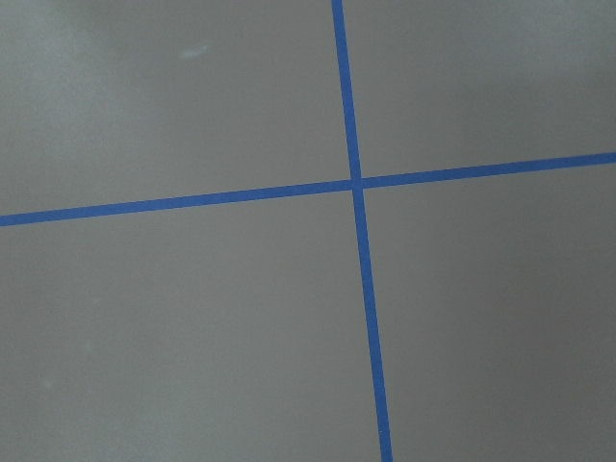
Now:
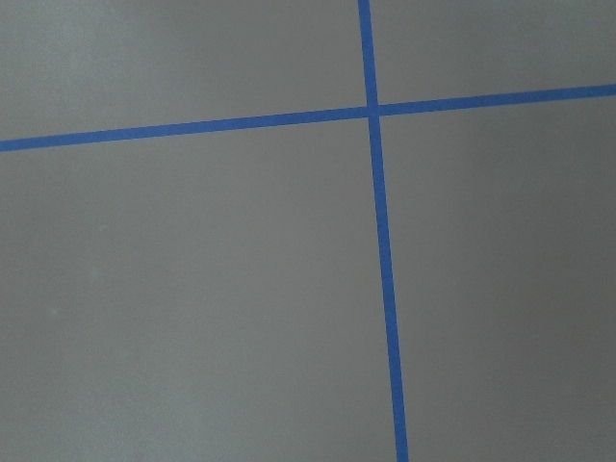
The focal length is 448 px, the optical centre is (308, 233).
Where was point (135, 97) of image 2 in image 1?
[127, 173]
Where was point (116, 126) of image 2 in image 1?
[109, 201]
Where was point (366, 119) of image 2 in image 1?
[350, 191]
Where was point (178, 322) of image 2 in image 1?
[172, 393]
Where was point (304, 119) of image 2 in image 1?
[292, 192]
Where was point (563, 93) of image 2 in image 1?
[534, 165]
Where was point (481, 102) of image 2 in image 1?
[459, 174]
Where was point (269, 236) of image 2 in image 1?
[259, 305]
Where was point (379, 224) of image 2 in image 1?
[366, 292]
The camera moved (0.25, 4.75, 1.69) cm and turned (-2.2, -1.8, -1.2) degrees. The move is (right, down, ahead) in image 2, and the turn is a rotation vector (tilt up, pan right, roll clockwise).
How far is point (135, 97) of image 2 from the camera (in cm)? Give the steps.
Match in image 1: (127, 173)
Lens distortion: small
Without the rotation = (127, 173) rotated by (2.2, 1.8, 1.2) degrees = (144, 153)
Parallax in y = 153 - 97 = 56 px
Pixels from centre = 153 - 233 = -80 px
Depth = (focal length × move down - pixels from centre × move ahead) / parallax = (448 × 4.75 - (-80) × 1.69) / 56 = (2128 - (-135.2)) / 56 = 2263.2 / 56 = 40.4 cm
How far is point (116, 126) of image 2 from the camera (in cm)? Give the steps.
Match in image 1: (109, 201)
Lens distortion: small
Without the rotation = (109, 201) rotated by (2.2, 1.8, 1.2) degrees = (126, 180)
Parallax in y = 180 - 126 = 54 px
Pixels from centre = 180 - 233 = -53 px
Depth = (focal length × move down - pixels from centre × move ahead) / parallax = (448 × 4.75 - (-53) × 1.69) / 54 = (2128 - (-89.57)) / 54 = 2217.57 / 54 = 41.1 cm
